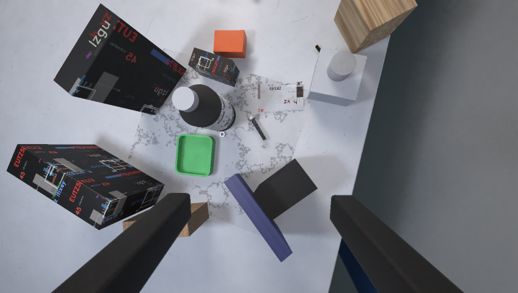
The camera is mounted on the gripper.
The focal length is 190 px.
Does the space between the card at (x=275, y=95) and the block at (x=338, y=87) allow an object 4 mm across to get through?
Yes.
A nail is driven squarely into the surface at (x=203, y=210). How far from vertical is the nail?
About 90°.
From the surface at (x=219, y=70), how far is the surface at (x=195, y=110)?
About 107 mm.
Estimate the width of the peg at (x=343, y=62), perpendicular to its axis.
About 35 mm.
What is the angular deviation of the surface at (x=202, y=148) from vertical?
About 90°.
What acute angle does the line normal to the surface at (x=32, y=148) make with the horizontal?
About 1°.
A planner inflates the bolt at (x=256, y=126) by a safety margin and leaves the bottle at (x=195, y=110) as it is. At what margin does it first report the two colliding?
About 26 mm.
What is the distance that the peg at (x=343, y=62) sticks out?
About 28 mm.
